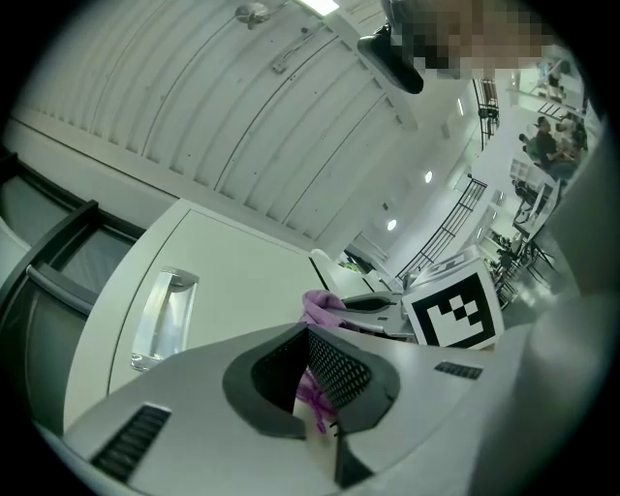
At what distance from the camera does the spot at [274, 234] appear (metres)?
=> Somewhere near 1.329 metres.
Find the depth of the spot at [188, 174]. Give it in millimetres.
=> 903 millimetres.
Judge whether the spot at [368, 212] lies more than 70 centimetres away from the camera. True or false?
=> true
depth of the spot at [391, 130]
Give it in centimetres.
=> 122.3 centimetres, roughly.
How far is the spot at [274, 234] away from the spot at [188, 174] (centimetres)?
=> 90.9 centimetres
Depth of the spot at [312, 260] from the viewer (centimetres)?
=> 38.2 centimetres from the camera.
